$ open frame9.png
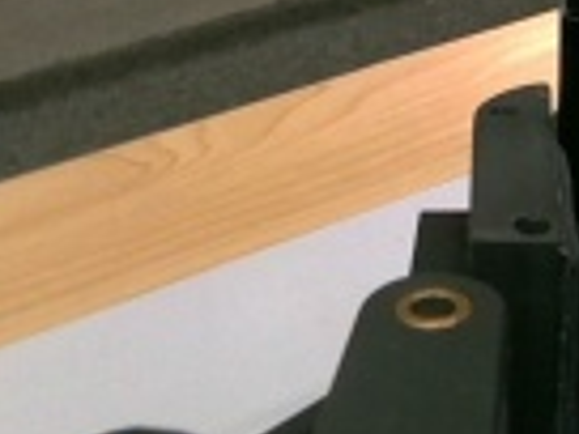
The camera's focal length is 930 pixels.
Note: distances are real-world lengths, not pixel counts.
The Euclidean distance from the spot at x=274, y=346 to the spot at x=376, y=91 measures 148 millimeters.
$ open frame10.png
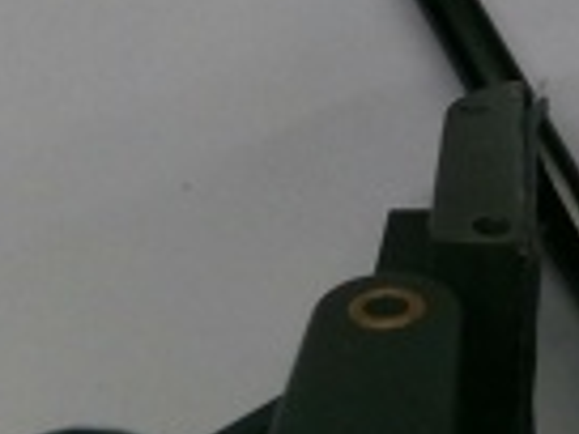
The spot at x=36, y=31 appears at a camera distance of 133 millimeters.
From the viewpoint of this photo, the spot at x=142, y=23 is 129 millimeters away.
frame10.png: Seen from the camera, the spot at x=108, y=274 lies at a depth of 121 millimeters.
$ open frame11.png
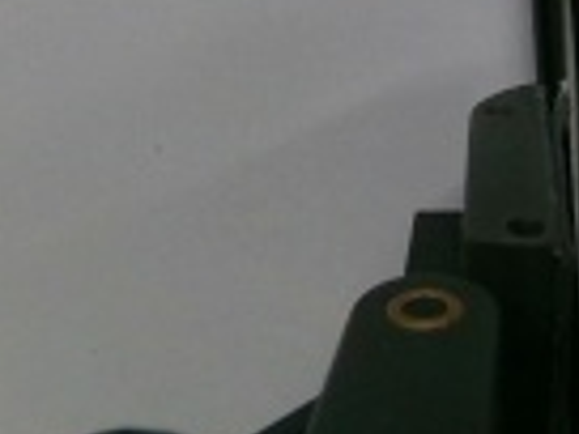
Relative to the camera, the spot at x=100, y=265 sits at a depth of 120 millimeters.
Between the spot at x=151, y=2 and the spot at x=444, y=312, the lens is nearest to the spot at x=444, y=312.
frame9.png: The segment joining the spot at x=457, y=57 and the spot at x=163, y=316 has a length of 186 millimeters.
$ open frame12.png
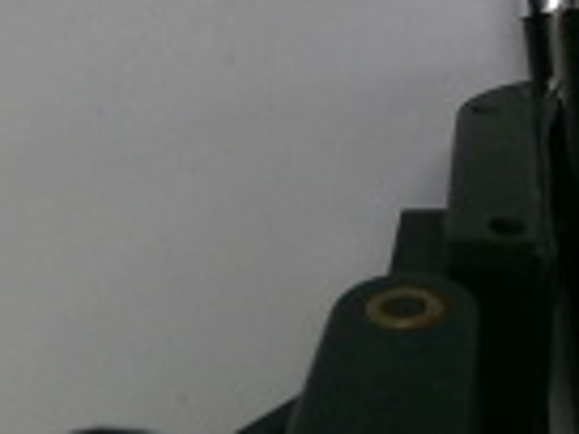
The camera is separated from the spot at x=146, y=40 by 118 millimeters.
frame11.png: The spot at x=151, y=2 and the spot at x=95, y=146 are 21 millimeters apart.
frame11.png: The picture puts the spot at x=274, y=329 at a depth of 114 millimeters.
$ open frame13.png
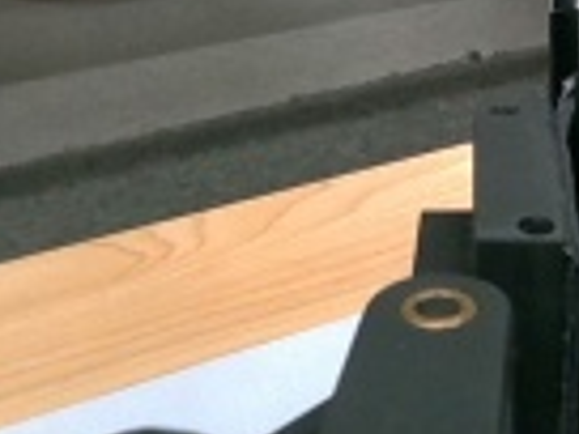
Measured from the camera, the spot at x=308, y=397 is 314 millimeters away.
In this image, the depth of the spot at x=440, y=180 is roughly 415 millimeters.
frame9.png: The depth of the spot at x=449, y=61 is 421 millimeters.
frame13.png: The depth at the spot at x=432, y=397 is 62 millimeters.
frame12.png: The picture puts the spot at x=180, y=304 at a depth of 118 millimeters.
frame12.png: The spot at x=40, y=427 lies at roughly 123 millimeters from the camera.
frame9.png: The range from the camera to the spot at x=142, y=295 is 330 millimeters.
